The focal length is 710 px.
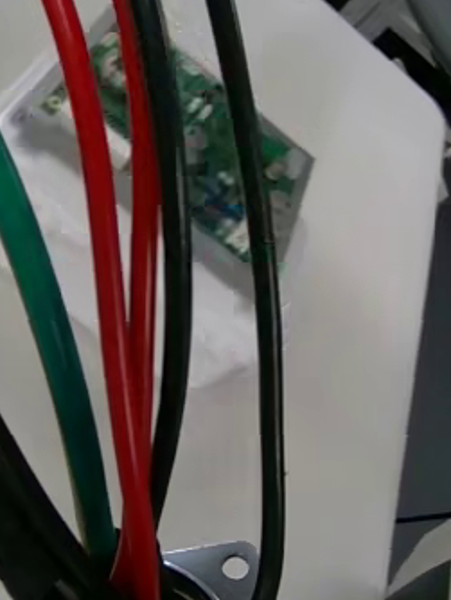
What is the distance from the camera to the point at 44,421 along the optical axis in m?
0.481

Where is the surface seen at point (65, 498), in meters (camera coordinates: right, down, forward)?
(-0.108, 0.134, 0.465)

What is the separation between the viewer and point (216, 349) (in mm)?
517

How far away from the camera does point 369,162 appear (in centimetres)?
91.1

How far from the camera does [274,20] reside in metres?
0.943

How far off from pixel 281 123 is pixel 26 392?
489 mm

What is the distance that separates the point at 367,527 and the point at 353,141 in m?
0.499

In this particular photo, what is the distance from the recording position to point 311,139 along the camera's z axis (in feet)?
2.816

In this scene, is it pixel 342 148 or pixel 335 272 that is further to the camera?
pixel 342 148

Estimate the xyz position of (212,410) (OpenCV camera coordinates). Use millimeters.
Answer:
(-11, 90, 575)

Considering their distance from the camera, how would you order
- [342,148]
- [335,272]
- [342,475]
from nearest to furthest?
1. [342,475]
2. [335,272]
3. [342,148]

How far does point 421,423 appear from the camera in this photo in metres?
1.853

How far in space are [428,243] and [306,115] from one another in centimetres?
22.1

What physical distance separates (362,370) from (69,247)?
0.339 m

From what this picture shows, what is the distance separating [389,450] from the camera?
679 mm

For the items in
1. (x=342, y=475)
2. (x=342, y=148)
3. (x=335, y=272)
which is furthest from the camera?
(x=342, y=148)

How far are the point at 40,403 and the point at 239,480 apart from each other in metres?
0.174

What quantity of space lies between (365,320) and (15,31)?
451 millimetres

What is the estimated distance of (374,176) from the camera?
903 millimetres

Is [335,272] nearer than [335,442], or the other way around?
[335,442]

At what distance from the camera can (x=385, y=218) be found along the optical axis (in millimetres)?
872

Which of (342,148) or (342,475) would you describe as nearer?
(342,475)

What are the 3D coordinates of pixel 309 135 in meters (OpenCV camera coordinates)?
(0.100, -0.197, 0.860)
